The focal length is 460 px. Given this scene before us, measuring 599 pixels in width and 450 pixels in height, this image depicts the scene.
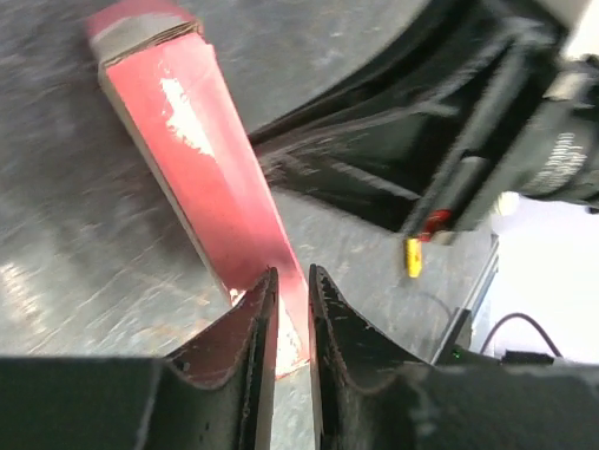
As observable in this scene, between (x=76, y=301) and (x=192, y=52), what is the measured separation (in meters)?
0.110

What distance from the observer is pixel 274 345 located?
0.127m

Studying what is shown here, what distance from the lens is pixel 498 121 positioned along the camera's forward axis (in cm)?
17.1

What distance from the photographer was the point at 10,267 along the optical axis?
15.4cm

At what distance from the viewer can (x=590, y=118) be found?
180mm

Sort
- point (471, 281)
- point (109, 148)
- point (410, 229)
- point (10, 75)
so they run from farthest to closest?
point (471, 281)
point (410, 229)
point (109, 148)
point (10, 75)

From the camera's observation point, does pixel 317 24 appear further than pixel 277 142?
Yes

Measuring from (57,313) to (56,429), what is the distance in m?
0.159

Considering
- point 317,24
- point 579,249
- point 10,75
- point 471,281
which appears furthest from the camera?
point 579,249

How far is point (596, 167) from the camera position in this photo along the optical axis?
0.188 metres

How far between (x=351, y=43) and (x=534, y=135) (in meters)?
0.189

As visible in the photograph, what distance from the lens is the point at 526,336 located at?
0.890m

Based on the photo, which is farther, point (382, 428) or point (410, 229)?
point (410, 229)

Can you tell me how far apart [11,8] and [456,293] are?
62.1 centimetres

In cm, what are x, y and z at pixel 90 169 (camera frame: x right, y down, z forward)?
(-7.9, -2.1, 17.3)

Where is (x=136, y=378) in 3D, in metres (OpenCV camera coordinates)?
(-0.012, 0.011, 0.033)

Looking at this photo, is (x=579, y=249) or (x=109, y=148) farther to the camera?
(x=579, y=249)

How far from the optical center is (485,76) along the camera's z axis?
158mm

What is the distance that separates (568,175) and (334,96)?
0.103 m

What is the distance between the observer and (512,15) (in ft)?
0.479

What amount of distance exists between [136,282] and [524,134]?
16.4cm

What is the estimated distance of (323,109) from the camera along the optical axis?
199 millimetres

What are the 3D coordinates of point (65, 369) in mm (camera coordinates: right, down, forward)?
(-17, 11, 34)
